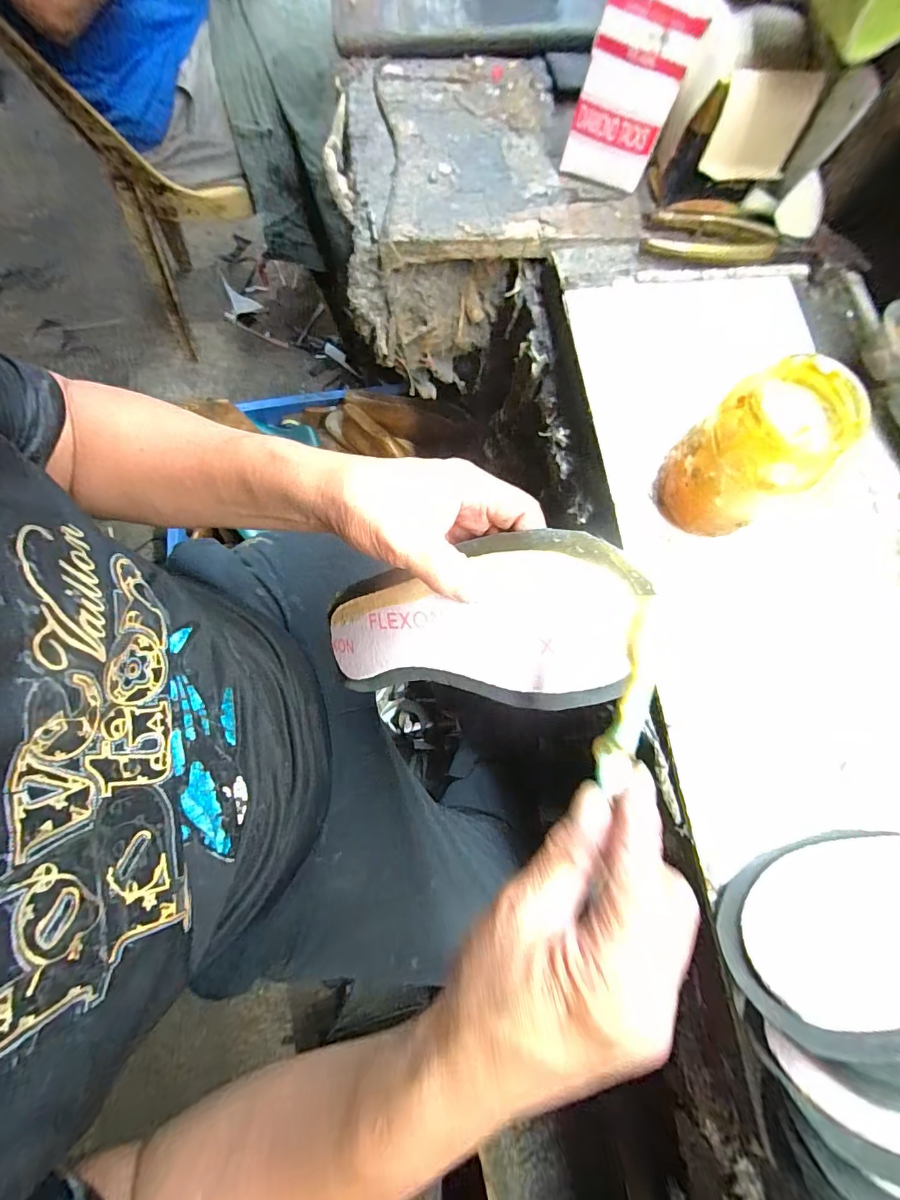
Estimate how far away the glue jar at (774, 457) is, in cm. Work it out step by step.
Edges: (678, 529), (846, 367)
Physical size ≈ 15.5 cm
Size in the image = √((846 - 678)² + (529 - 367)²) = 233 px
Focal length ≈ 460 px
Depth = focal length × physical size / size in the image = 460 × 15.5 / 233 = 30.6 cm
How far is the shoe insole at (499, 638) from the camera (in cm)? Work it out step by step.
Edges: (338, 598), (630, 628)
Physical size ≈ 19.3 cm
Size in the image = √((630 - 338)² + (628 - 598)²) = 294 px
Depth = focal length × physical size / size in the image = 460 × 19.3 / 294 = 30.2 cm
